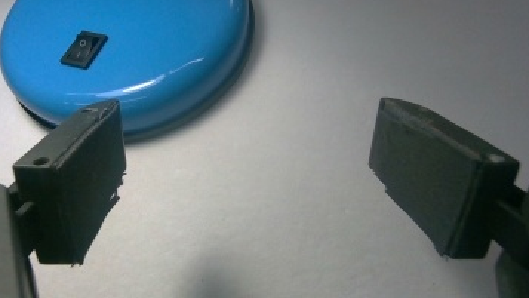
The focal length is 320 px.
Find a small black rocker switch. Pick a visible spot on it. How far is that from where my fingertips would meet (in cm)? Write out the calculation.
Where the fingertips would meet: at (250, 138), depth ≈ 11.2 cm
Small black rocker switch: at (85, 49), depth ≈ 15.5 cm
Forward = object depth − fingertip depth = 15.5 − 11.2 = 4.3 cm
Right of the fingertips ≈ -7.6 cm
Down from the fingertips ≈ -4.0 cm
Distance = √(forward² + right² + down²) = √(4.3² + (-7.6)² + (-4.0)²) = 9.6 cm
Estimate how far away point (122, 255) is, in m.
0.131
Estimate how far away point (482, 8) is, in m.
0.177
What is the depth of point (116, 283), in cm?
12.6
